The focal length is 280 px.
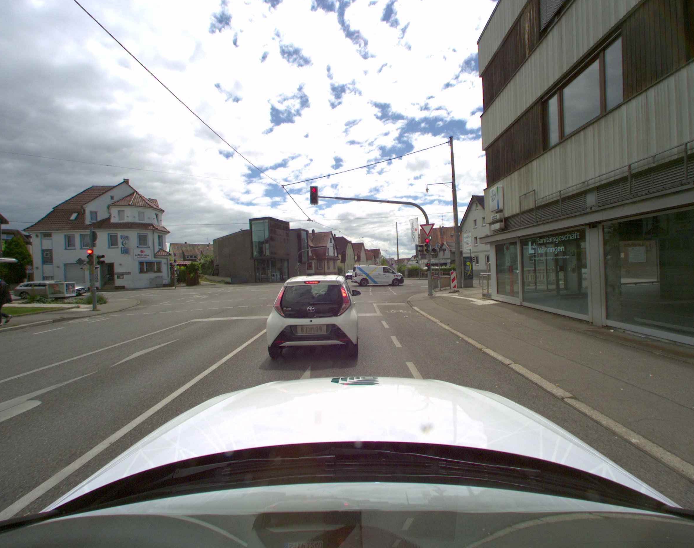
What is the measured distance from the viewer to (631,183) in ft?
17.8

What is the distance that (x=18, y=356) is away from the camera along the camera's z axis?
6230mm

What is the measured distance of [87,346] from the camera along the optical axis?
685 cm

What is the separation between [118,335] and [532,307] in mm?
12412

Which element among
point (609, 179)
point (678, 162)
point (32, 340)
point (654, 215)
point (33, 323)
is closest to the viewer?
point (678, 162)

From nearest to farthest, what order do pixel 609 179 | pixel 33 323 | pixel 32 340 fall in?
pixel 609 179 → pixel 32 340 → pixel 33 323

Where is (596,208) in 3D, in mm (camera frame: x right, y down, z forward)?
(5244, -1356, 5878)

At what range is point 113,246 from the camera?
115 ft

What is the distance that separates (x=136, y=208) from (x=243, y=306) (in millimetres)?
32114

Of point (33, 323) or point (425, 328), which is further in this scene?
point (33, 323)

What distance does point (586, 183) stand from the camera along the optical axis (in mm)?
6338

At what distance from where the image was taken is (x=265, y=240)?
42.8 meters

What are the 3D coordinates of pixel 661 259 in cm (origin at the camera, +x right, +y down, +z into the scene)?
(1012, -47, 901)

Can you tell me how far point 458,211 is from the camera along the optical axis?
22932 millimetres

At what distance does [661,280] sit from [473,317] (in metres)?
6.52

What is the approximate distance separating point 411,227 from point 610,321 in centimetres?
4982

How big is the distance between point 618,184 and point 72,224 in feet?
158

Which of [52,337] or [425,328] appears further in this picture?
[52,337]

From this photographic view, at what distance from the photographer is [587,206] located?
626cm

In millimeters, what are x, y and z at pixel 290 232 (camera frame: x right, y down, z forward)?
(-9723, -7097, 49184)

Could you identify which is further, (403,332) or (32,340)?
(32,340)

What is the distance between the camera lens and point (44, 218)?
1367 inches

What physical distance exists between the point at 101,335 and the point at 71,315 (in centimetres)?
714
